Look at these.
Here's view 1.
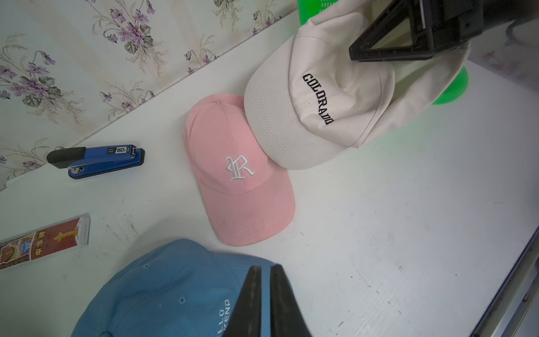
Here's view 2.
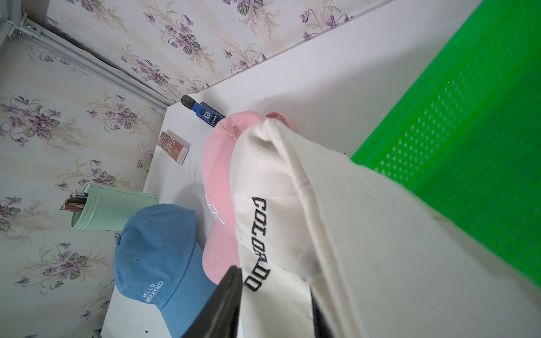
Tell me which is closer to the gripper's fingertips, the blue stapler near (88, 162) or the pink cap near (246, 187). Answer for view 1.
the pink cap
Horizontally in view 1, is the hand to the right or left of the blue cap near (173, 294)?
right
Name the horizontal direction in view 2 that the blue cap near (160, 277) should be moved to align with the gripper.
right
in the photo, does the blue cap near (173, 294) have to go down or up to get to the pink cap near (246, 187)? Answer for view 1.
up
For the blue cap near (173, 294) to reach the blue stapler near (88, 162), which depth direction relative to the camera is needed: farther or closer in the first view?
farther
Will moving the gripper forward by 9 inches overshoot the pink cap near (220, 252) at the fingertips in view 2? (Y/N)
Y
